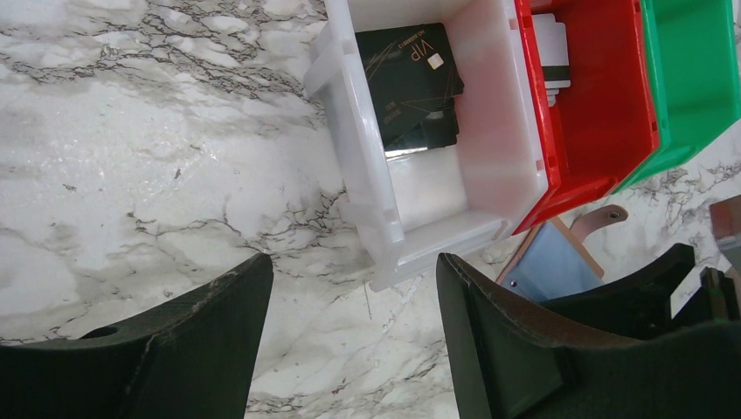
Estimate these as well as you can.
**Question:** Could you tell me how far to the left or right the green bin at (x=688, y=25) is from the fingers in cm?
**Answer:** About 29.6 centimeters right, I think.

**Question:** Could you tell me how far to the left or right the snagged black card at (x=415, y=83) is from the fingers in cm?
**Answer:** About 3.7 centimeters right, I think.

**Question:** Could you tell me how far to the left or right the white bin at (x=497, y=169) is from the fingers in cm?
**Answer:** About 9.7 centimeters right, I think.

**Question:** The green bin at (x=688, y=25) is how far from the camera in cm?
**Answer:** Estimated at 34.2 centimeters.

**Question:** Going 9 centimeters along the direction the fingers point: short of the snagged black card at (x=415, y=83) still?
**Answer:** Yes

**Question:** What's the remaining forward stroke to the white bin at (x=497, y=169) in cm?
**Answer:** It's 11.8 centimeters.

